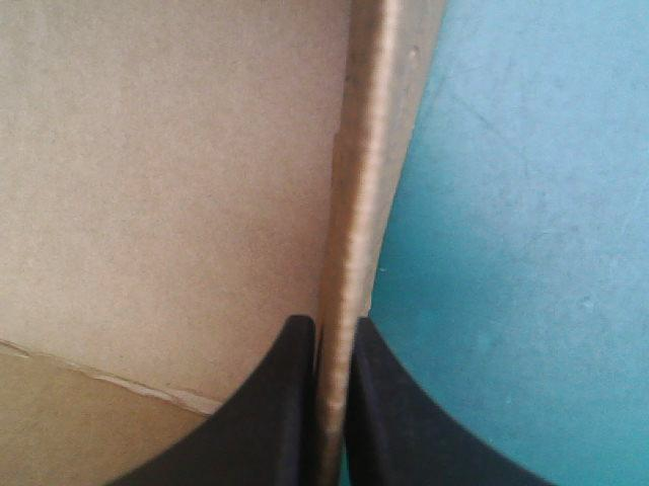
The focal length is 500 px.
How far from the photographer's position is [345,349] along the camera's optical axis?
10.1 centimetres

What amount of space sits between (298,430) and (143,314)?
0.448 feet

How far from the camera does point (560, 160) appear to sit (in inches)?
6.64

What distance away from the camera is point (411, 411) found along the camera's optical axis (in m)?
0.079

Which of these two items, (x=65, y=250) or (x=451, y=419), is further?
(x=65, y=250)

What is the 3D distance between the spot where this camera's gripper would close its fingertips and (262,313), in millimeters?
70

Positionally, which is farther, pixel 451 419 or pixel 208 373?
pixel 208 373

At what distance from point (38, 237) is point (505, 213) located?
0.575 feet

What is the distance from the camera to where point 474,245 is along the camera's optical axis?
17.7 centimetres

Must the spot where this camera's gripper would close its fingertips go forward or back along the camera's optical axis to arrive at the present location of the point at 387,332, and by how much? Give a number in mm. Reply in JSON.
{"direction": "forward", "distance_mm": 62}

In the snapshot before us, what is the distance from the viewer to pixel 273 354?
0.317ft

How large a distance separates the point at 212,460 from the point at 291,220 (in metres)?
0.120

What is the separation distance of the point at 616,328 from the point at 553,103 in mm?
80

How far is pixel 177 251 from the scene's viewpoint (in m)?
0.189

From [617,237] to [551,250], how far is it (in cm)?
2.2

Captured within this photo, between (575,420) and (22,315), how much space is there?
21.3cm

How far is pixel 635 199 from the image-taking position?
170mm

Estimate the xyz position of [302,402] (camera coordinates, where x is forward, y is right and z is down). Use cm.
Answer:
(8.7, -0.4, 3.2)

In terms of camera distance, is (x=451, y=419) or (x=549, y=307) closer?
(x=451, y=419)

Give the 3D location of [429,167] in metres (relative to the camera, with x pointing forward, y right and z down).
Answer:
(0.175, 0.037, -0.018)

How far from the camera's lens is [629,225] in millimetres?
170

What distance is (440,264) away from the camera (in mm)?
179

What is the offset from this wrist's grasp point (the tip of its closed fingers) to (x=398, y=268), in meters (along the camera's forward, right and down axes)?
(0.059, 0.026, -0.014)

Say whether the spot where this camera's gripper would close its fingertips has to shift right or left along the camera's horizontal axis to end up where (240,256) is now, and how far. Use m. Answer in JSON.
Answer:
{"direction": "left", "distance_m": 0.032}

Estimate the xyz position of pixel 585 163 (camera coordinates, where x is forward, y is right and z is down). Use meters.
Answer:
(0.168, 0.087, -0.019)
